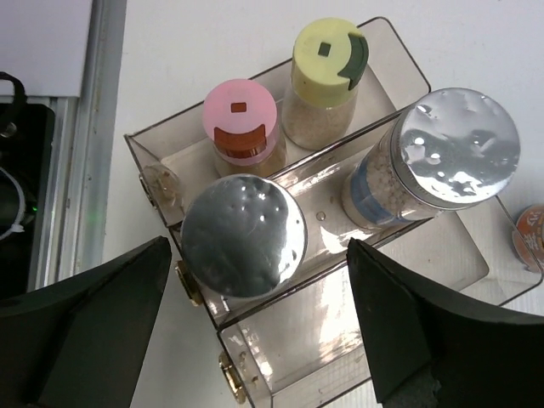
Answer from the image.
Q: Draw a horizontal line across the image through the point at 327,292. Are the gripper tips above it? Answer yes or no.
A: Yes.
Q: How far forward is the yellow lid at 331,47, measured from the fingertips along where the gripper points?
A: 0.127 metres.
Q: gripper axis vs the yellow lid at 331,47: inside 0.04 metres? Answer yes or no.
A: No.
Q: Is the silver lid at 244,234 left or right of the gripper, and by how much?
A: 0.006 metres left.
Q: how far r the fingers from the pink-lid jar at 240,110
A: 0.093 metres.
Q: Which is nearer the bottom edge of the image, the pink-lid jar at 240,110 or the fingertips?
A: The fingertips.
